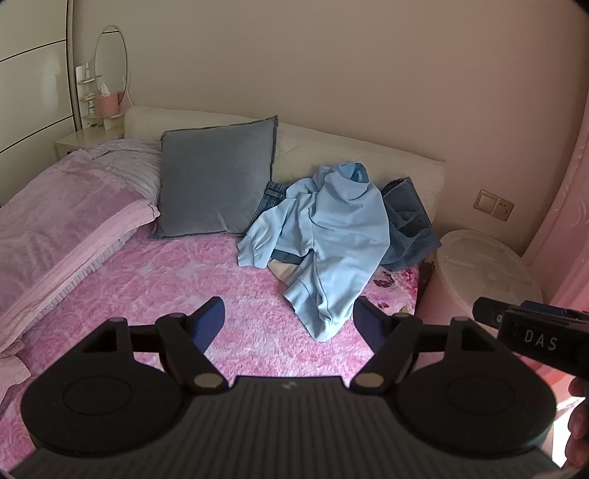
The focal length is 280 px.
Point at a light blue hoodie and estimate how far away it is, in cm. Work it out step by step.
Pixel: (331, 236)
Opposite edges: (287, 285), (380, 192)
Apparent span = √((380 − 287)² + (285 − 192)²) = 132 px
True span ≈ 32.4 cm
Depth = focal length × true span / apparent span = 280 × 32.4 / 132 = 68.7 cm
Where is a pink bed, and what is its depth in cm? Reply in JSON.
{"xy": [177, 280], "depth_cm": 65.0}
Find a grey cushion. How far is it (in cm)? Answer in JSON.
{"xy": [217, 184], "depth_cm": 73.7}
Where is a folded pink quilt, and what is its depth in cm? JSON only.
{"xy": [63, 221], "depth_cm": 52.9}
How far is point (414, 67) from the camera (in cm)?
67.4
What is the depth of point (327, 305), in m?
0.554
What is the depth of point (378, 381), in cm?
6.2
